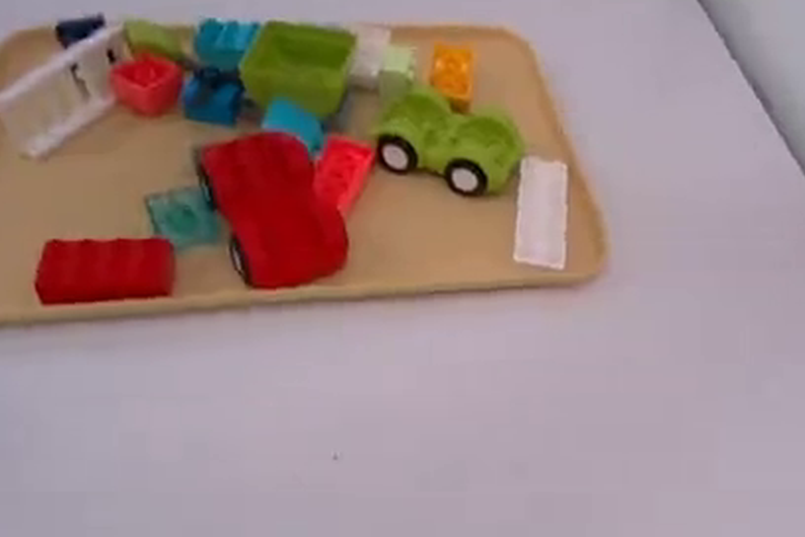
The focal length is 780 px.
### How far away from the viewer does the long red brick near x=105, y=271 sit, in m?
Around 0.400 meters.

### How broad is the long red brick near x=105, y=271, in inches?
Around 1.3 inches.

